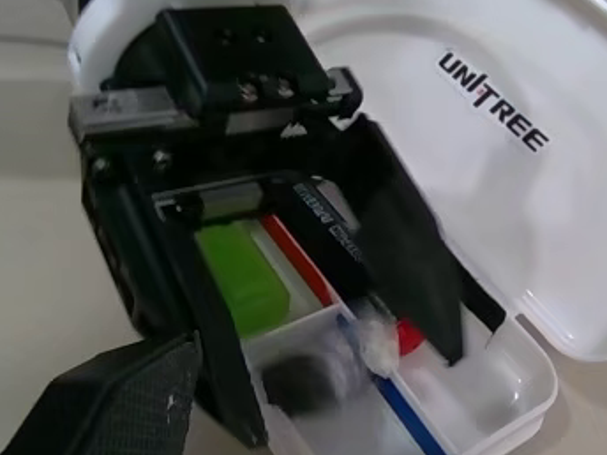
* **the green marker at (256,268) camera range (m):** 0.22
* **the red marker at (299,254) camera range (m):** 0.23
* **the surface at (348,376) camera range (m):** 0.22
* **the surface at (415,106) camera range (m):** 0.28
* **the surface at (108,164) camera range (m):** 0.16
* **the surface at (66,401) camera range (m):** 0.07
